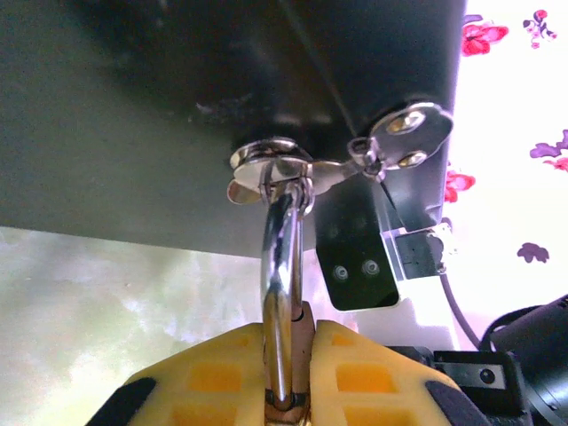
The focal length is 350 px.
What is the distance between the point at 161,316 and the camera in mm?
147

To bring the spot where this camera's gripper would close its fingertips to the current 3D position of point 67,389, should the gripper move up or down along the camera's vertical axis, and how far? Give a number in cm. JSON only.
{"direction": "down", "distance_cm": 2.4}

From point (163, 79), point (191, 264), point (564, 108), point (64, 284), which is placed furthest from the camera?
point (564, 108)

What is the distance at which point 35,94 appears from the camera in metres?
0.051

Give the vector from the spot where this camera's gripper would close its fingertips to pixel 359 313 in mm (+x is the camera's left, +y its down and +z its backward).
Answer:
(-40, 25, -95)

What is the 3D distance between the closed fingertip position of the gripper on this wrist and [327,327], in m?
0.013

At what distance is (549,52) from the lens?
589 millimetres

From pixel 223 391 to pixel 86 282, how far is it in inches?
3.09

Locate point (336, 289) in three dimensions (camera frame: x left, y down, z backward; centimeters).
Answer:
(-2.9, 4.2, -18.9)

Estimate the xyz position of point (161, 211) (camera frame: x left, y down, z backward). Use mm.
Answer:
(36, 0, -101)

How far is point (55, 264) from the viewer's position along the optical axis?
10.6cm

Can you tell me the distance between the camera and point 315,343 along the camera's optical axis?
0.259 ft

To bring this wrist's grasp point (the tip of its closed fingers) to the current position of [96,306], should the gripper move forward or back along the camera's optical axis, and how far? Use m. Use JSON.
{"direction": "forward", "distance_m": 0.023}

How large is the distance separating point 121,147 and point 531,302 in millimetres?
662

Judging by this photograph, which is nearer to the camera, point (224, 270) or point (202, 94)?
point (202, 94)

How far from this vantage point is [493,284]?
573mm

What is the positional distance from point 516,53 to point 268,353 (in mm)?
746

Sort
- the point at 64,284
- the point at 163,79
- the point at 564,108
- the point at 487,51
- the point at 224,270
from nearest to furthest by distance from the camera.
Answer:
the point at 163,79
the point at 64,284
the point at 224,270
the point at 564,108
the point at 487,51

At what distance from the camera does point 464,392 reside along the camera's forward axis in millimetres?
151

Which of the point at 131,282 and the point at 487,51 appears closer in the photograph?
the point at 131,282

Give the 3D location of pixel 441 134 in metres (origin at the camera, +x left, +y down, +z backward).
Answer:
(-0.030, -0.015, -0.066)

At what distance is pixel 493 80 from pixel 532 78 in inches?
2.30

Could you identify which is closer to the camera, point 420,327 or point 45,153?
point 45,153

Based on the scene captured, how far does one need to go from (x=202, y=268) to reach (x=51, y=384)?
0.269 feet

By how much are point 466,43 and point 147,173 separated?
74.1 cm

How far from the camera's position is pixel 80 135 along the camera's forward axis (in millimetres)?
61

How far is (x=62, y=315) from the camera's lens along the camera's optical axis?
0.107 metres
